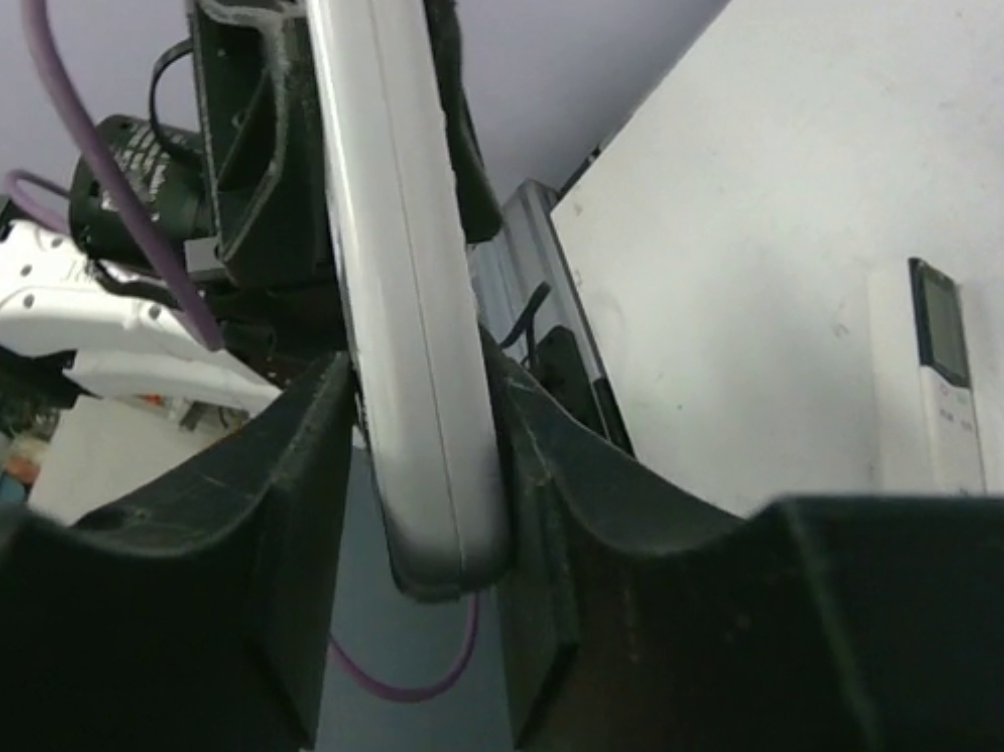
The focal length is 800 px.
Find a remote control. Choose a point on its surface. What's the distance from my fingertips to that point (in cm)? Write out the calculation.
Where the fingertips would meet: at (415, 373), depth ~ 14.9 cm
Remote control: at (392, 236), depth ~ 10.6 cm
Ahead = object depth - fingertip depth = 10.6 - 14.9 = -4.3 cm
Right of the fingertips ~ -0.2 cm
Down from the fingertips ~ -2.4 cm
Distance = sqrt(ahead**2 + right**2 + down**2) = sqrt((-4.3)**2 + (-0.2)**2 + (-2.4)**2) = 4.9 cm
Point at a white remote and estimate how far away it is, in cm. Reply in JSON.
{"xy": [936, 378], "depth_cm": 30.4}
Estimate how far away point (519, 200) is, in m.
0.72
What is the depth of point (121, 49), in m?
0.64
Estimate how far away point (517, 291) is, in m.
0.67
